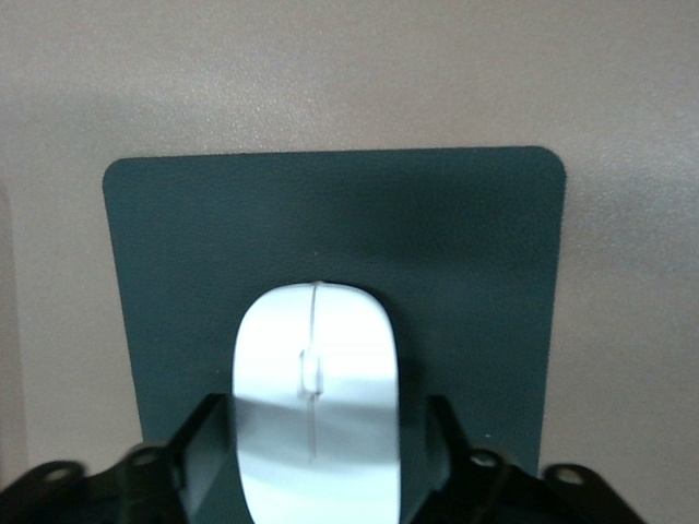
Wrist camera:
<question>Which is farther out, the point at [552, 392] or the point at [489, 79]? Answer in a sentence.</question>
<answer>It would be the point at [552, 392].</answer>
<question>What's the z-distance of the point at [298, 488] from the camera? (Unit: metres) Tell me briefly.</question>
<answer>Somewhere near 0.145m.</answer>
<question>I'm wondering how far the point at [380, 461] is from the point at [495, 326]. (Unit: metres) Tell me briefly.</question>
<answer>0.062m</answer>
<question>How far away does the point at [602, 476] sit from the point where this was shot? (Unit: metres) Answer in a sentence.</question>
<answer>The camera is 0.163m from the point at [602, 476].</answer>
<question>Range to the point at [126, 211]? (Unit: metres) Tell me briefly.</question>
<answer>Around 0.155m.</answer>
